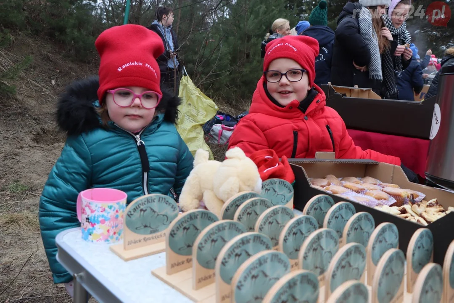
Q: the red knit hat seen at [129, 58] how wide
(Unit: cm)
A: 19.5
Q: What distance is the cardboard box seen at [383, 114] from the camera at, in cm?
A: 213.1
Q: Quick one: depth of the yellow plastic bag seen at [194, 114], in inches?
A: 126.2
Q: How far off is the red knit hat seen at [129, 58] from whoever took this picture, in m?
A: 1.444
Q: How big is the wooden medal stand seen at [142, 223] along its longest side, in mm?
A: 155
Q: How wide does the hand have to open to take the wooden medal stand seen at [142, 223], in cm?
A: 9.8
